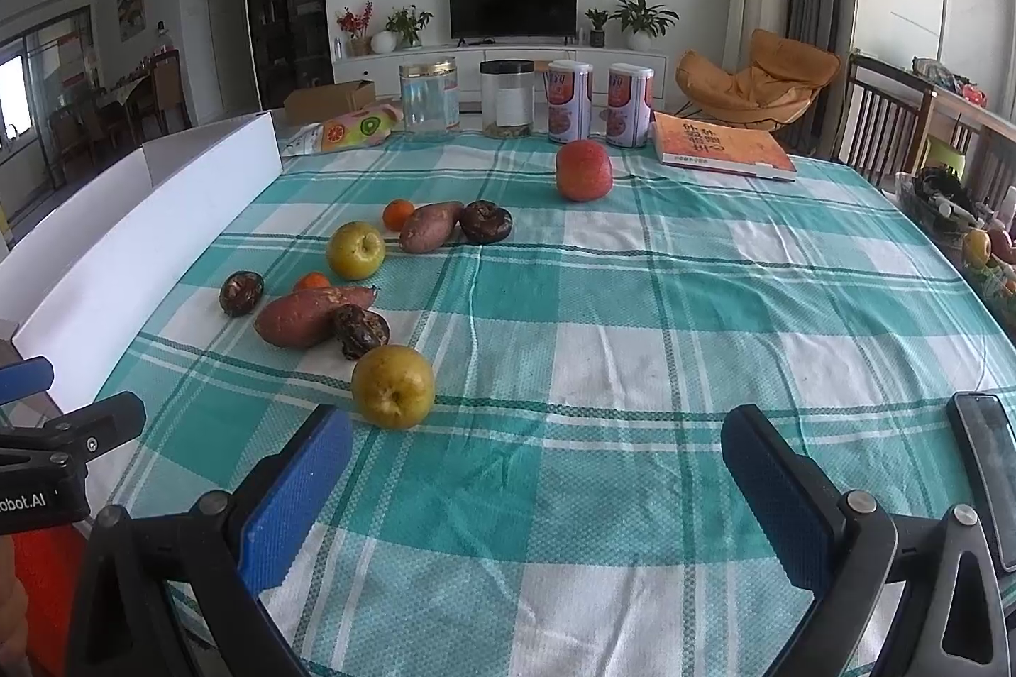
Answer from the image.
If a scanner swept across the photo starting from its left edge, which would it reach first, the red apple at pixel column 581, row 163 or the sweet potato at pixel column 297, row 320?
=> the sweet potato
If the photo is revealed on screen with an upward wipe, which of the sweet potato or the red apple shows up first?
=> the sweet potato
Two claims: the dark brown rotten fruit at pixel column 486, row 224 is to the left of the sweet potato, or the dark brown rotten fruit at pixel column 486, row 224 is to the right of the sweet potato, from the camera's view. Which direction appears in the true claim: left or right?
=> right
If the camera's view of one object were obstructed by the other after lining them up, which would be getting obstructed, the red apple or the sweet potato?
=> the red apple
